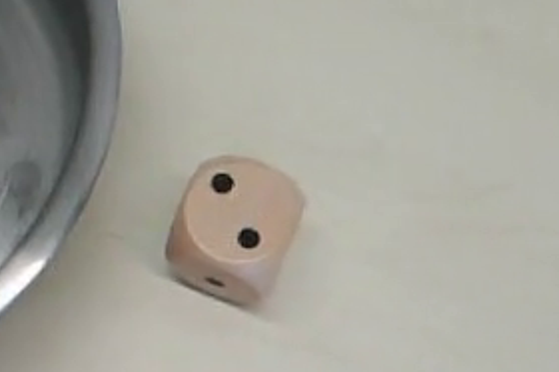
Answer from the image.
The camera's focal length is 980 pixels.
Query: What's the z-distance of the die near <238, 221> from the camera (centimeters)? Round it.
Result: 24 cm
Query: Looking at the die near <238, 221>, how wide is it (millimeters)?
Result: 28 mm
